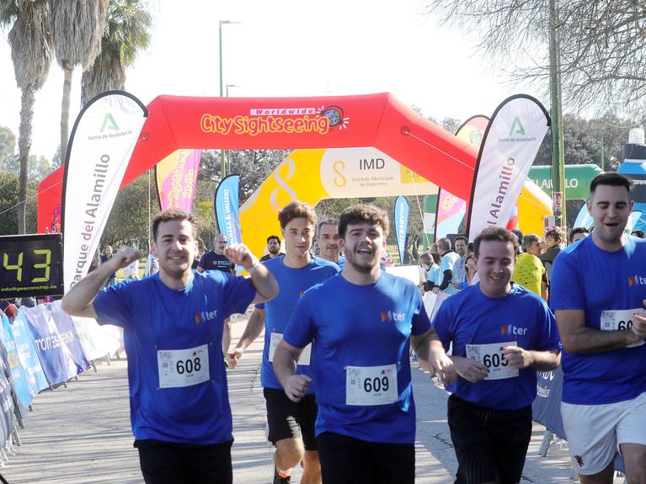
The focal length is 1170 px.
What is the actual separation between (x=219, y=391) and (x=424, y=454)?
17.3ft

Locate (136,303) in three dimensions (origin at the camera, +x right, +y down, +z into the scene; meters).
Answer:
(-0.89, 0.30, 5.66)

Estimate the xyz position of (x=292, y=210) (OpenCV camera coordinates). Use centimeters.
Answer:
(-20, -20, 764)

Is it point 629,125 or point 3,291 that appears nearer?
point 3,291

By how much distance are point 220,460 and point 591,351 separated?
188 cm

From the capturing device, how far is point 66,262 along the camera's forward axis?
13.7 meters

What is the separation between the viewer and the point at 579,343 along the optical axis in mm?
5638

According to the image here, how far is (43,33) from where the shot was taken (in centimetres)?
3426

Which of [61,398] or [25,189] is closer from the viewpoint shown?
[61,398]

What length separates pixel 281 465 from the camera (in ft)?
25.1

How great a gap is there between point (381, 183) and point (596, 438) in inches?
978

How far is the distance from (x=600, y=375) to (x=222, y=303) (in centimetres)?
191

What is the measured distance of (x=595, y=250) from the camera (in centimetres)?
581

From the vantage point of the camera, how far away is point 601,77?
15751 millimetres

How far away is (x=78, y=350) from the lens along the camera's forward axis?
1923 centimetres

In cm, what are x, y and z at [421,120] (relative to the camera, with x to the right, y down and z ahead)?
(171, -210, 2024)

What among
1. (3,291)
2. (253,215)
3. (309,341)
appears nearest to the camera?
(309,341)

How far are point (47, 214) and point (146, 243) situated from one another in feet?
116

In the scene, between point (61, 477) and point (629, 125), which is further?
point (629, 125)

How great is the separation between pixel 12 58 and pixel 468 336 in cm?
3077

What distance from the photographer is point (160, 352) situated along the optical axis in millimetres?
5573

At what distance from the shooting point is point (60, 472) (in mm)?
10360

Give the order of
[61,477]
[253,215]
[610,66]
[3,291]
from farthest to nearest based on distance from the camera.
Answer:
1. [253,215]
2. [610,66]
3. [61,477]
4. [3,291]
